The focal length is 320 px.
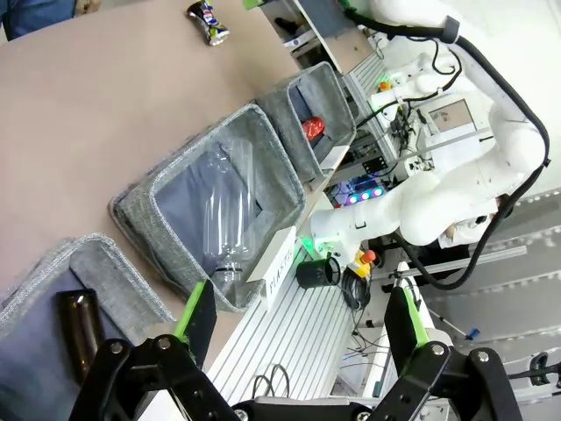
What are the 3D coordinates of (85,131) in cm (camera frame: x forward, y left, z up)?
(38.7, 28.0, 12.1)

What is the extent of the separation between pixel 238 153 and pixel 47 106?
1.131ft

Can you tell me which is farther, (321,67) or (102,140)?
(321,67)

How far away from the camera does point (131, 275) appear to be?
0.315 meters

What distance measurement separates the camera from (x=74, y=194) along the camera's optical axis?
14.24 inches

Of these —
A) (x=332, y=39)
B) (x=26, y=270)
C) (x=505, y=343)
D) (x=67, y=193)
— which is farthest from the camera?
(x=505, y=343)

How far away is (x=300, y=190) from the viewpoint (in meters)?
0.595

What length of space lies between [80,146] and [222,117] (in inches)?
11.77

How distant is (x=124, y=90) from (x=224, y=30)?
0.283 metres

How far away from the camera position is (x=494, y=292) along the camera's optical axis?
237.9 cm

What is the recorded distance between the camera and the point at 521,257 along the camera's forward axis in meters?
2.354

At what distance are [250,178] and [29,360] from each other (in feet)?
1.573

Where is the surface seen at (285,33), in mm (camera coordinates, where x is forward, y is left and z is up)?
(2418, -41, 1549)

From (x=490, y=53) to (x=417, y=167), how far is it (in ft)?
4.606

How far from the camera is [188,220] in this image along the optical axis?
487 mm

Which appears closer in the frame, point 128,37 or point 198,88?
point 128,37

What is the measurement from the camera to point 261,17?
2.614 feet

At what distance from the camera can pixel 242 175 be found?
59.4 centimetres

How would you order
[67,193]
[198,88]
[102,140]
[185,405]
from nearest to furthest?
1. [185,405]
2. [67,193]
3. [102,140]
4. [198,88]

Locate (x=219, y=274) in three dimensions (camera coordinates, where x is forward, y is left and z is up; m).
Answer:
(0.503, 0.099, -0.097)

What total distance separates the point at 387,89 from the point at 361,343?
1395 millimetres

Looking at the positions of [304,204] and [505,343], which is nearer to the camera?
[304,204]

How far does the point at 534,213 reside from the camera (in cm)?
251.4
